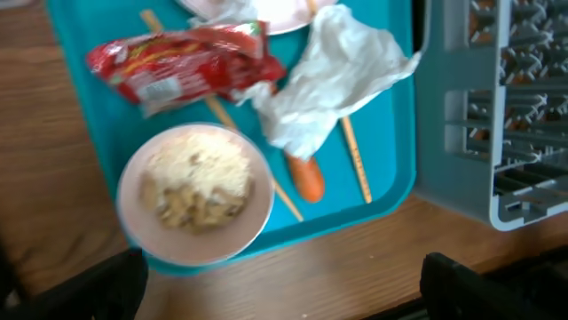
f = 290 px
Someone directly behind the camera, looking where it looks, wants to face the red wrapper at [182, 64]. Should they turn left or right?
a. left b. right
a
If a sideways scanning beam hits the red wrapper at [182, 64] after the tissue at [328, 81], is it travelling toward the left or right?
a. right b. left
b
